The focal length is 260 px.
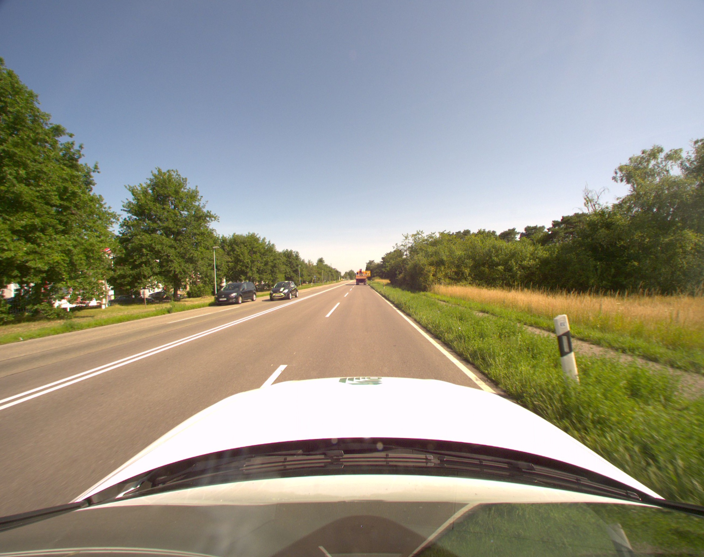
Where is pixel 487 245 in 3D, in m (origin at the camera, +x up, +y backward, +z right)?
(3.02, -25.49, 12.69)

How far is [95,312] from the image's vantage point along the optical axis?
19469mm

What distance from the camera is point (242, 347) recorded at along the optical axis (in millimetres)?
6021

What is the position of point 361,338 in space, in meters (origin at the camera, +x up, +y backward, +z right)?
(-1.56, -6.79, 0.12)

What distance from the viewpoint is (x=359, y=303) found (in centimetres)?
1617

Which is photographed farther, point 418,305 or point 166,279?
point 166,279

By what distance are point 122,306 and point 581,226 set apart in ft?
138

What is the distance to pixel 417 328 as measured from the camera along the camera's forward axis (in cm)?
789

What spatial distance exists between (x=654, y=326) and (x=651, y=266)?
69.0 ft

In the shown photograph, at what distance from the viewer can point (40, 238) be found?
13328 millimetres

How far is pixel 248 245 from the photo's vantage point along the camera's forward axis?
45039mm

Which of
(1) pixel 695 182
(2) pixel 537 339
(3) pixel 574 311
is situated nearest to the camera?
(2) pixel 537 339

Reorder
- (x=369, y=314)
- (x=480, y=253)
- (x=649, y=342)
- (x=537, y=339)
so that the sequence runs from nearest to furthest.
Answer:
(x=537, y=339) → (x=649, y=342) → (x=369, y=314) → (x=480, y=253)

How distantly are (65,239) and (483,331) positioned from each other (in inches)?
895

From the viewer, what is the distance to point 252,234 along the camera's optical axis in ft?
155

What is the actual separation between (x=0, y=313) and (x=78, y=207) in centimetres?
741

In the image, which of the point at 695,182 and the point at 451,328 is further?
the point at 695,182

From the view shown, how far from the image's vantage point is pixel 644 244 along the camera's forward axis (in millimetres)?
17570

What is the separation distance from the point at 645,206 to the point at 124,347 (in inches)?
1128

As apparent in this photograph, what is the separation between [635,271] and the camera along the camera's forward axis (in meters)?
17.0

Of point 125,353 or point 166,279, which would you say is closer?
point 125,353

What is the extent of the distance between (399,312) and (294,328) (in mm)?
4965

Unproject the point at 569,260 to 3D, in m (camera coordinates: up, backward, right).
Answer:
(1.20, -19.49, 15.74)
